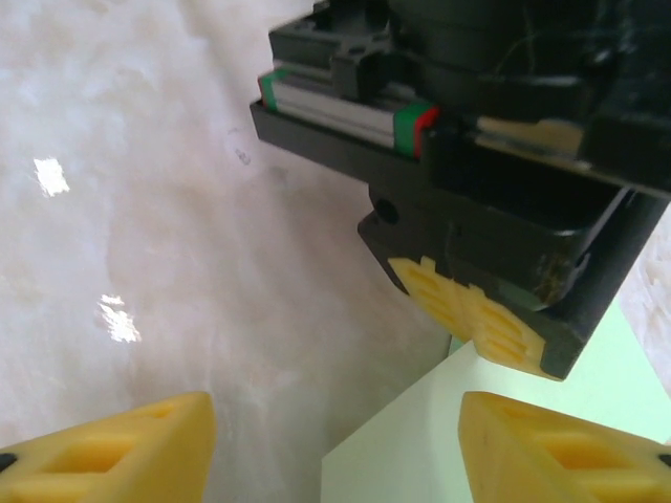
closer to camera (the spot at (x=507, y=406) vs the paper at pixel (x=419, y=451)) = the spot at (x=507, y=406)
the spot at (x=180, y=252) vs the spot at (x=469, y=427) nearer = the spot at (x=469, y=427)
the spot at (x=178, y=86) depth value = 136 mm
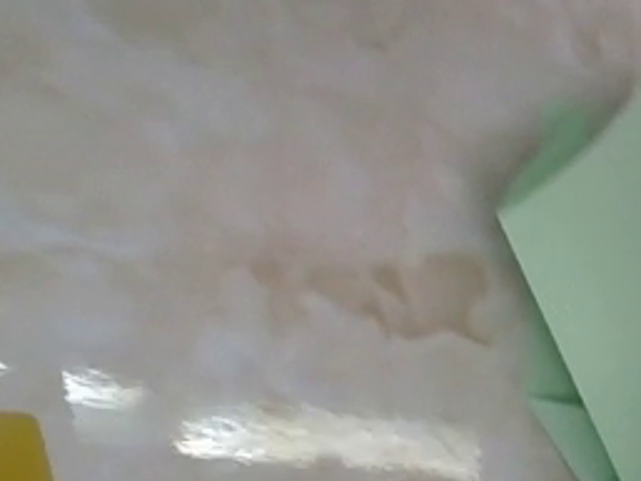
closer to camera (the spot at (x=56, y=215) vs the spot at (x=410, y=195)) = the spot at (x=56, y=215)
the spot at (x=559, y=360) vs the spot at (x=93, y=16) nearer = the spot at (x=93, y=16)
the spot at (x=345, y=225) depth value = 281 mm
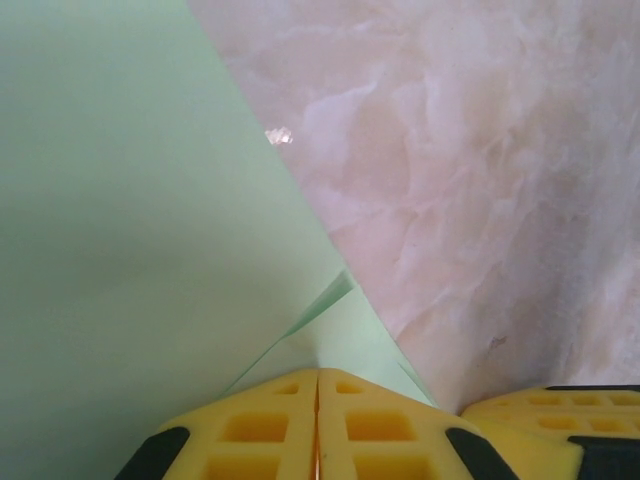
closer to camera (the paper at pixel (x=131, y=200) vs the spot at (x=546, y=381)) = the paper at pixel (x=131, y=200)
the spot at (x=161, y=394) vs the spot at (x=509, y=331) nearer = the spot at (x=161, y=394)
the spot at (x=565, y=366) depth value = 185 mm
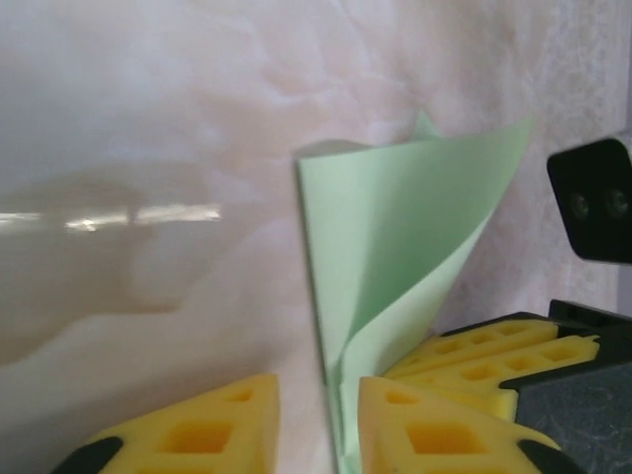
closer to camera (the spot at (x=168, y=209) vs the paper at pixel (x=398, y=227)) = the spot at (x=168, y=209)
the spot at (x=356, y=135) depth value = 119 mm
